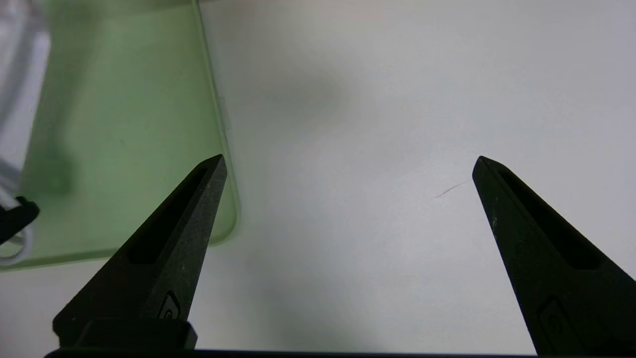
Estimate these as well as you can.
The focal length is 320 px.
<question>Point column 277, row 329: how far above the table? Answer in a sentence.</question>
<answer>Its height is 0.000 m.</answer>
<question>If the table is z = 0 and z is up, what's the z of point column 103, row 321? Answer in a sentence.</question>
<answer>It's 0.259 m up.</answer>
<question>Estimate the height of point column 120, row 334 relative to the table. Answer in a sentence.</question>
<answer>Its height is 0.261 m.</answer>
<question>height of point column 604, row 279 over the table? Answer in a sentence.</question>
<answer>Its height is 0.241 m.</answer>
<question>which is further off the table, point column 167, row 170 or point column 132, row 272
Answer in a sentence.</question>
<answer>Point column 132, row 272 is higher.</answer>
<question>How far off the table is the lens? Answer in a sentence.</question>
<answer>The camera is at 0.308 m.</answer>
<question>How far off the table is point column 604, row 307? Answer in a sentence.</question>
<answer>Its height is 0.247 m.</answer>
